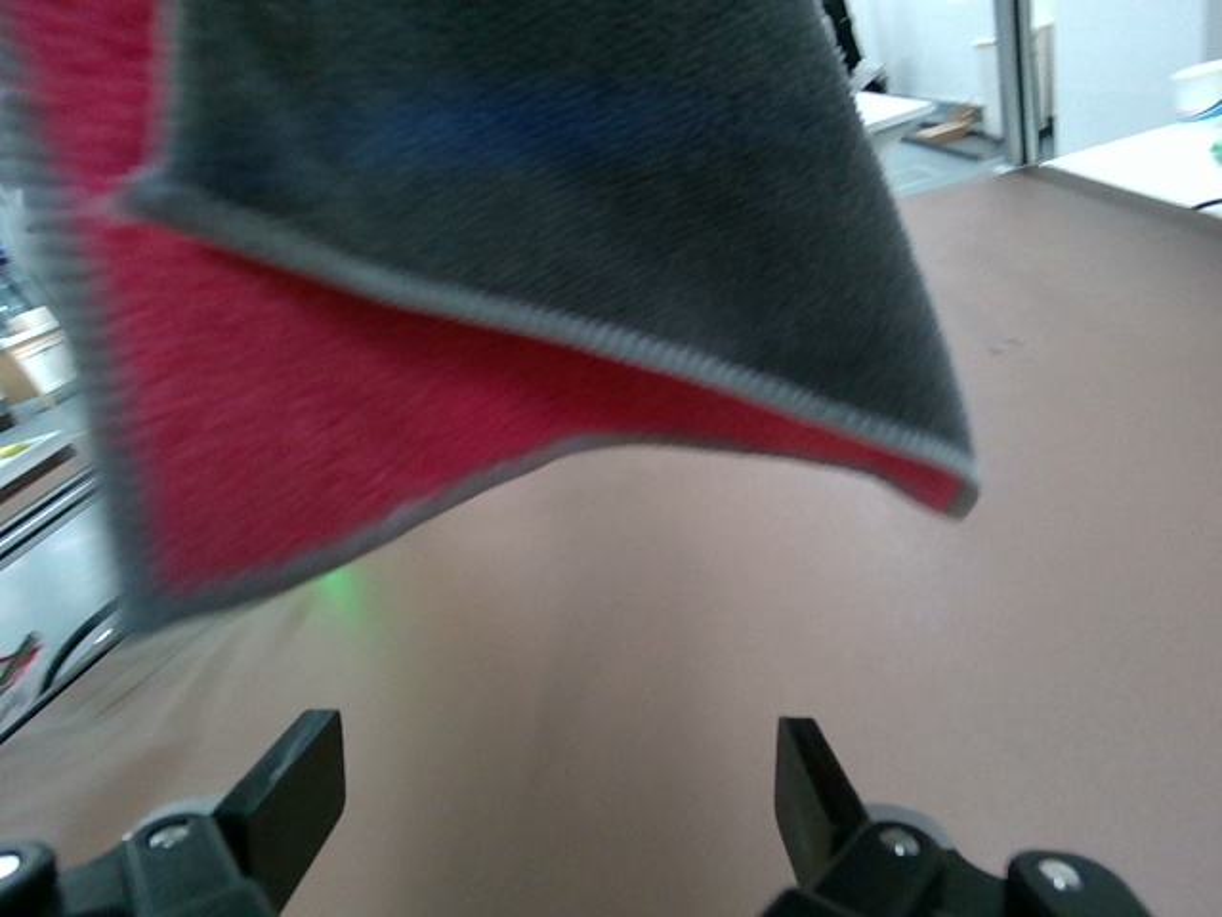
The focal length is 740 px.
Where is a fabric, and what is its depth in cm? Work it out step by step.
Pixel: (384, 256)
Opposite edges: (64, 315), (889, 200)
Span in the image = √((889 - 64)² + (315 - 200)²) = 833 px
True span ≈ 17.0 cm
Distance from the camera = focal length × true span / span in the image = 740 × 17.0 / 833 = 15.1 cm
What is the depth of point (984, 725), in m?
0.35
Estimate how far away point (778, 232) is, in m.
0.17
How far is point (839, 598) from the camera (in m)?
0.45
